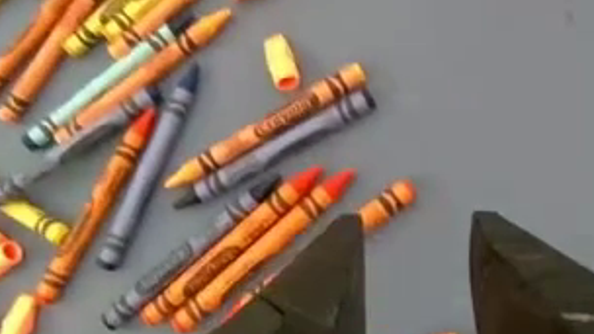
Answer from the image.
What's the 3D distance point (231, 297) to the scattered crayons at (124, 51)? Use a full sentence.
Measured in 3D, the distance from point (231, 297) to the scattered crayons at (124, 51) is 11.4 cm.
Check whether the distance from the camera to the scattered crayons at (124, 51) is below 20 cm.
no
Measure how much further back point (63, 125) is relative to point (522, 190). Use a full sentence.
Measured from the camera, point (63, 125) sits behind point (522, 190) by 5.5 cm.
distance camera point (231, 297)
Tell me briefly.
The picture puts point (231, 297) at a depth of 25.4 cm.
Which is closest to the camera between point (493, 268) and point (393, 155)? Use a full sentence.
The nearer to the camera, of point (493, 268) and point (393, 155), is point (493, 268).
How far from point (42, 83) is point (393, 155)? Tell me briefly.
Between point (393, 155) and point (42, 83), the distance is 16.1 cm.
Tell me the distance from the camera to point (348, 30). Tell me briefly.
From the lens, point (348, 30) is about 25.5 cm away.
